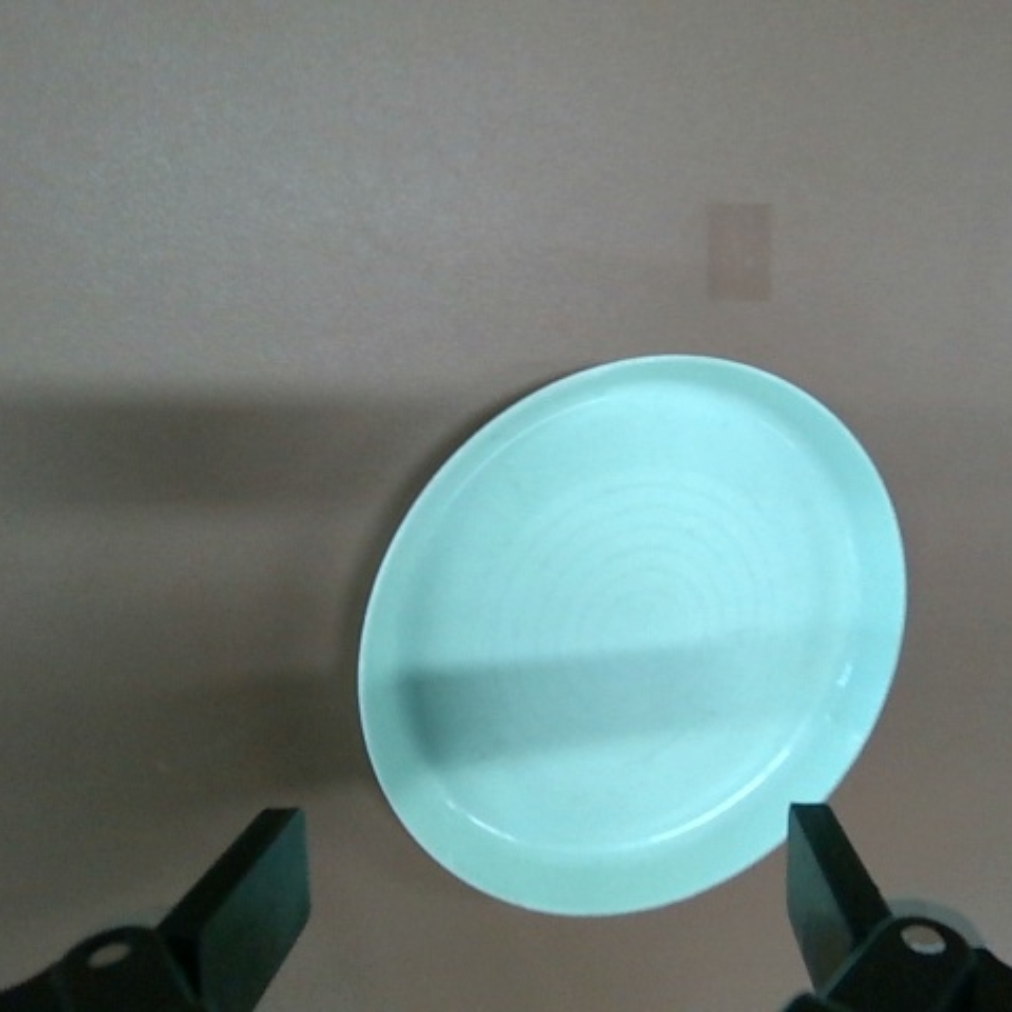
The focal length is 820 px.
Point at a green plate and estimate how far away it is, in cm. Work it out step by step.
Pixel: (637, 610)
Opposite edges: (423, 843), (842, 425)
Apparent size = √((842 - 423)² + (843 - 425)²) = 592 px
Physical size ≈ 18.6 cm
Depth = focal length × physical size / apparent size = 820 × 18.6 / 592 = 25.8 cm
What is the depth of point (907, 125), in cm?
26.8
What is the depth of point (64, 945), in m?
0.23
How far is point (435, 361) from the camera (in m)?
0.23
